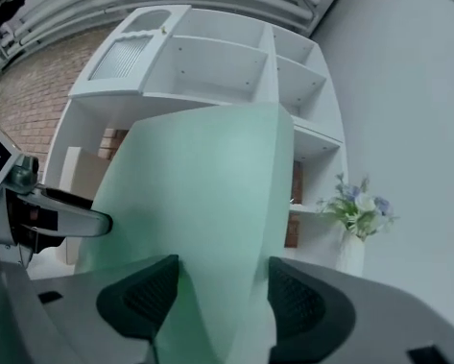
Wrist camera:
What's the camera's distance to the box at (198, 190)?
10.5 centimeters.
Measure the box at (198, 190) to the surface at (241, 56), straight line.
65.2 centimeters.
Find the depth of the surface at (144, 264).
6.6 centimeters.
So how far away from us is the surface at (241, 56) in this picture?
49.1 centimeters.
